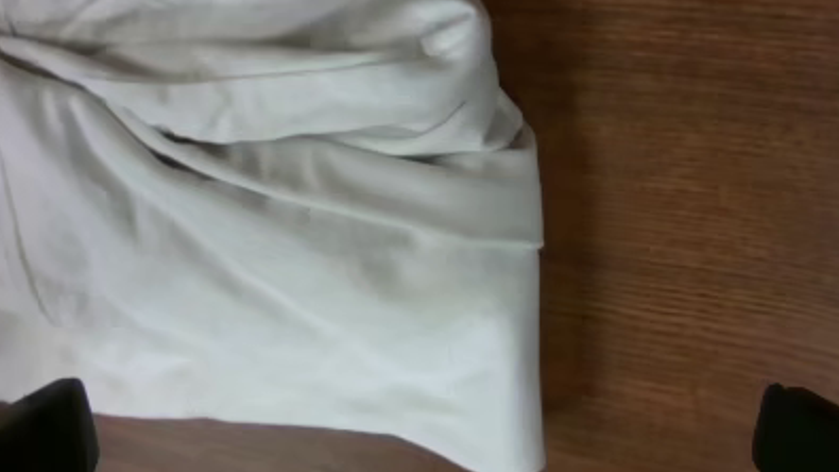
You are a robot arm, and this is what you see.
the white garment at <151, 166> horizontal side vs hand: left
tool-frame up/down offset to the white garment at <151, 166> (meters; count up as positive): -0.03
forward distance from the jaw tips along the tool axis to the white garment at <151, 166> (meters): 0.14
